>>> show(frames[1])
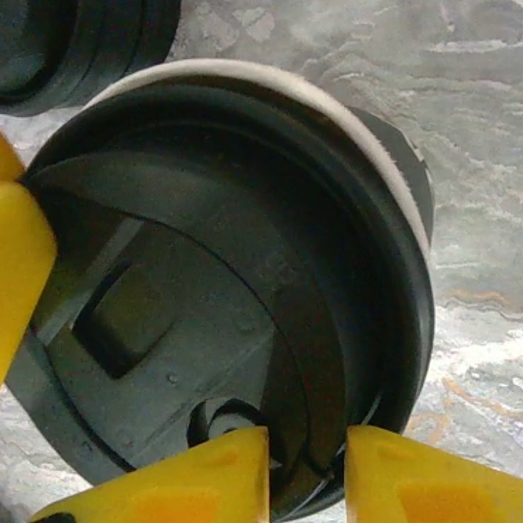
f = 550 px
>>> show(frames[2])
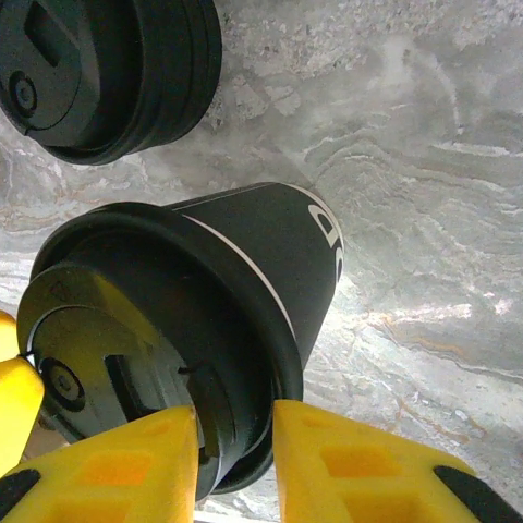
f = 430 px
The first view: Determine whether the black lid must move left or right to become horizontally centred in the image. right
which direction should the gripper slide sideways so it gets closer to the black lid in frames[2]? left
